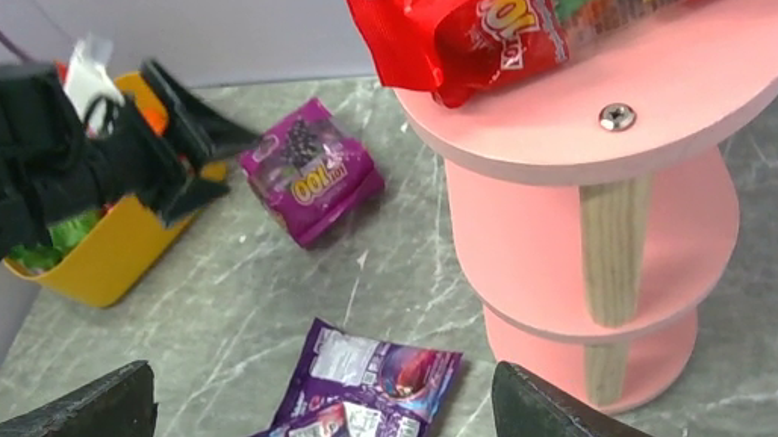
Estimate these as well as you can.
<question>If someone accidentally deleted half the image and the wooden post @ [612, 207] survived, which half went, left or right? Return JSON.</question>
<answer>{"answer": "left"}</answer>
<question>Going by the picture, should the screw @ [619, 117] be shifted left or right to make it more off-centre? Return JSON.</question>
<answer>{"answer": "right"}</answer>
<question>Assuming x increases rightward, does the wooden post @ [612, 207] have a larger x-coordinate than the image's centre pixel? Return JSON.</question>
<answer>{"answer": "yes"}</answer>
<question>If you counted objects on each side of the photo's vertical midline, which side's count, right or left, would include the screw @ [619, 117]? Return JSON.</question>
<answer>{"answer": "right"}</answer>
